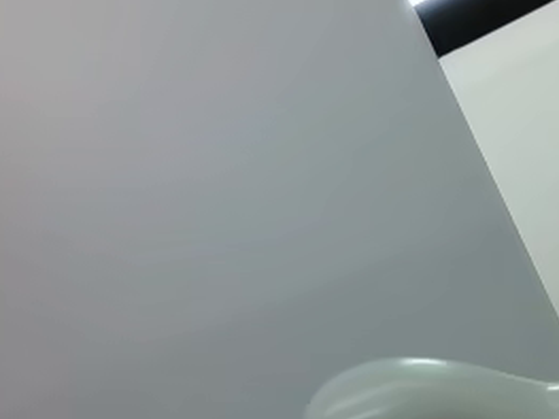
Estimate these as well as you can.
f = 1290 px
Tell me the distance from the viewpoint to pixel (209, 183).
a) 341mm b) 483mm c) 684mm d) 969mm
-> d
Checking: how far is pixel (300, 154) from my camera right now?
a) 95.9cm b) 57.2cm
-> a
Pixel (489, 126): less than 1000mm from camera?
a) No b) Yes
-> a
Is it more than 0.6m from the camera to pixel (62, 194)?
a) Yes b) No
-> a
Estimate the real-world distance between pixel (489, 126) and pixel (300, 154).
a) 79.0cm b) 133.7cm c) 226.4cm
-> c
